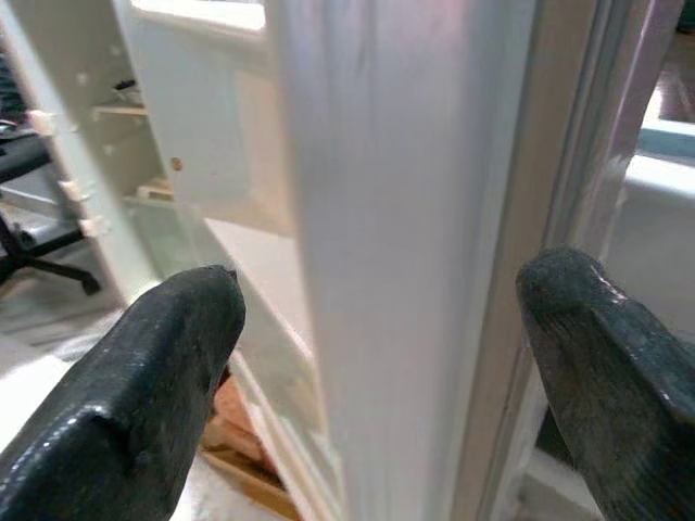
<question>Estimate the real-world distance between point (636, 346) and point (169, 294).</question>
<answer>~75 millimetres</answer>
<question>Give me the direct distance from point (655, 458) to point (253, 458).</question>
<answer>~847 millimetres</answer>
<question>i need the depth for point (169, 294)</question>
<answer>~78 millimetres</answer>
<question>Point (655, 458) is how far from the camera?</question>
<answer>~60 millimetres</answer>
